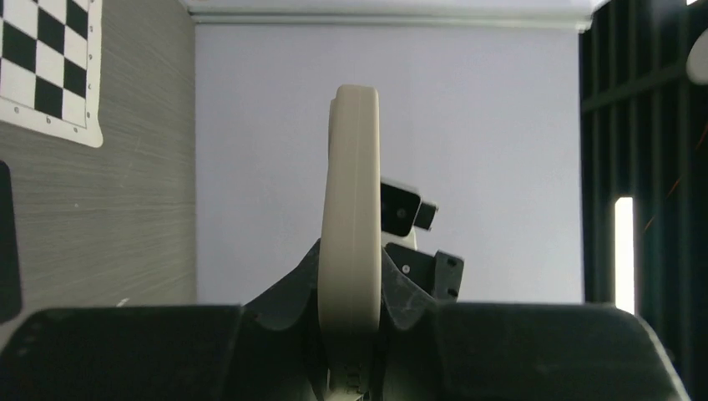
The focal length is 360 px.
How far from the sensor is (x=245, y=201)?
2.733 ft

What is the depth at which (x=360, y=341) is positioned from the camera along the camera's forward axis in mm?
80

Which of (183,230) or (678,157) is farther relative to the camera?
(678,157)

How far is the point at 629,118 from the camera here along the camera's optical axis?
2.14 metres

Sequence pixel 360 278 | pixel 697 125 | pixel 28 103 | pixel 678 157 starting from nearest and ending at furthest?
pixel 360 278 < pixel 28 103 < pixel 697 125 < pixel 678 157

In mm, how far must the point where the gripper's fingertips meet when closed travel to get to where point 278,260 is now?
722

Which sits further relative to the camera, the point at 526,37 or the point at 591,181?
the point at 591,181

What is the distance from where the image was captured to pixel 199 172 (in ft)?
2.70

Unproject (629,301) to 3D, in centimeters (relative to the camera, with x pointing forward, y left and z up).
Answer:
(213.9, -165.5, -59.9)

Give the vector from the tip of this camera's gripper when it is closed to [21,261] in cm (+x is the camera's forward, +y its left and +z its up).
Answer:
(19.9, 32.2, -4.1)

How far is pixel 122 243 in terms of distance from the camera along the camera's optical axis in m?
0.51

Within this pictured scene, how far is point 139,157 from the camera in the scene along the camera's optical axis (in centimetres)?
56.6

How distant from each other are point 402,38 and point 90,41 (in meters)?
0.63

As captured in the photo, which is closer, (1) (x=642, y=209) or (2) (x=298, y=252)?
(2) (x=298, y=252)

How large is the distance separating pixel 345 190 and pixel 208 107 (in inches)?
32.89

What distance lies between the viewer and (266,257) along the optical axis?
83.8 centimetres

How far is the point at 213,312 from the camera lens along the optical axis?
0.03 meters

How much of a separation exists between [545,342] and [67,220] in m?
0.51

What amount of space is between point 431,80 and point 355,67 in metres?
0.18

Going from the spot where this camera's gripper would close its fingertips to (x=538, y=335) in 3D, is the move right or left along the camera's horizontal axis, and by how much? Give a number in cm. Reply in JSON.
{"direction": "right", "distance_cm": 2.0}

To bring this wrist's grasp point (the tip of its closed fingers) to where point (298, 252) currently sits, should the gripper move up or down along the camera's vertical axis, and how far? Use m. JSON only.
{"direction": "down", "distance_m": 0.102}

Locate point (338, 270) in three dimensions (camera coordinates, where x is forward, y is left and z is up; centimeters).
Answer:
(8.0, 0.3, -1.5)

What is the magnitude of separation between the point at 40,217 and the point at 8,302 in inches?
3.49

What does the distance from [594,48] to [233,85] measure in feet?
8.46

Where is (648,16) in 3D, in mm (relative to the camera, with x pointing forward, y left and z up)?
(2016, -1662, 1045)

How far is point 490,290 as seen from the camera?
0.88 m

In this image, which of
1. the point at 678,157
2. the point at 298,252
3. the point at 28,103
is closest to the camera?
the point at 28,103
